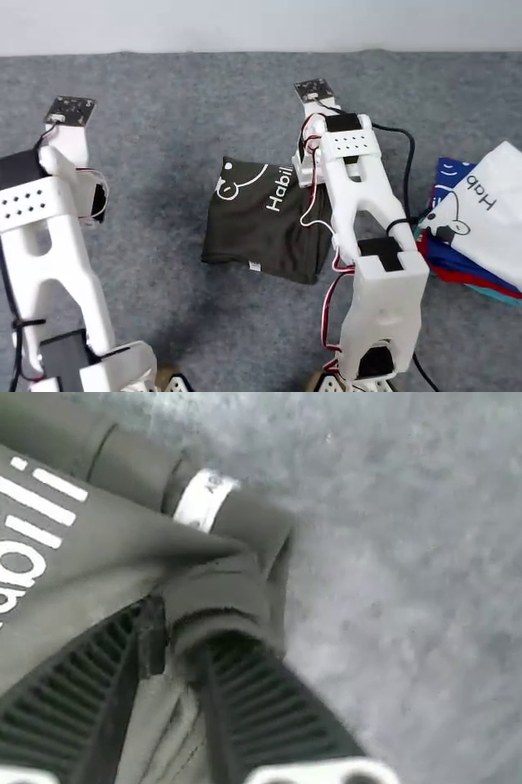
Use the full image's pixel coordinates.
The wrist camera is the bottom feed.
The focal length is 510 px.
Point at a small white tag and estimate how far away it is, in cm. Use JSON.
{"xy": [205, 497], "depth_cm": 13.2}
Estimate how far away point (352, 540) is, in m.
0.15
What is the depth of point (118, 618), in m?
0.12
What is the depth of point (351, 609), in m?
0.16
